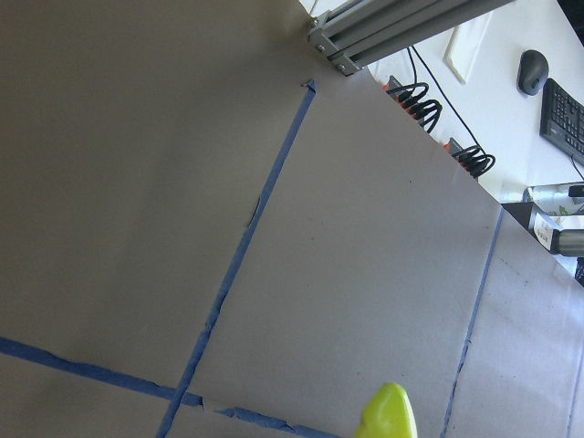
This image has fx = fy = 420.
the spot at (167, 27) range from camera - 14 inches.
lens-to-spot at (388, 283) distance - 21 inches.
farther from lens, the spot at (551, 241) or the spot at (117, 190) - The spot at (551, 241).
